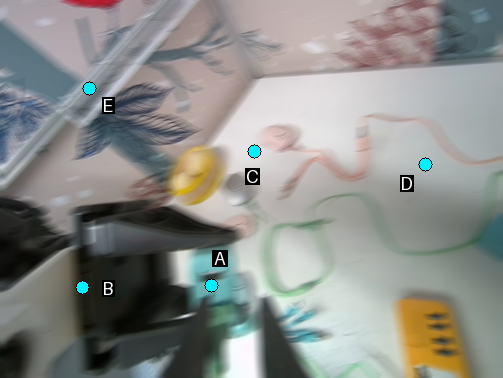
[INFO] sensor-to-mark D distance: 0.373 m
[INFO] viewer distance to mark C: 0.609 m
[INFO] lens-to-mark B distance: 0.121 m
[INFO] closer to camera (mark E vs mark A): Mark A
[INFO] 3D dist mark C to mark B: 0.524 m
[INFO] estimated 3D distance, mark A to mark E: 0.615 m
